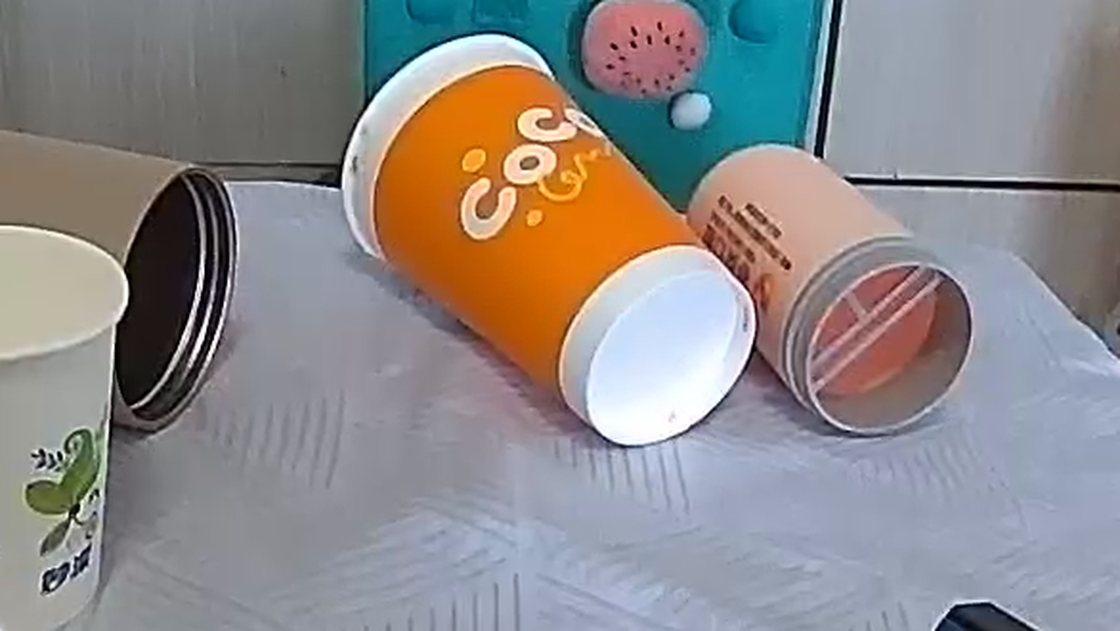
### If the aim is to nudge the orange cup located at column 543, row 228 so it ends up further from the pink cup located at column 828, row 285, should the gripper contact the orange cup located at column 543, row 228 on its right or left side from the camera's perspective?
Right

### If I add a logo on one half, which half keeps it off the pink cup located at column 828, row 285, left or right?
Left

